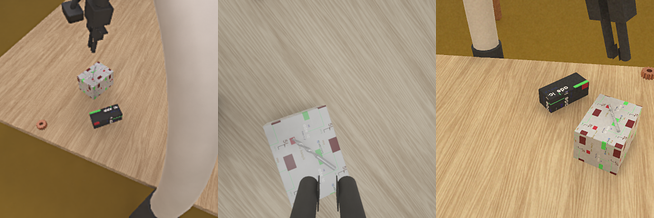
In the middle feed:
- Please say distance from gripper finger tip until the drill bit. In cm, please. Write numbers in words.
- Twelve centimetres.
- What about the box at (297, 157), within 6 centimetres of the jaw tips?
- No.
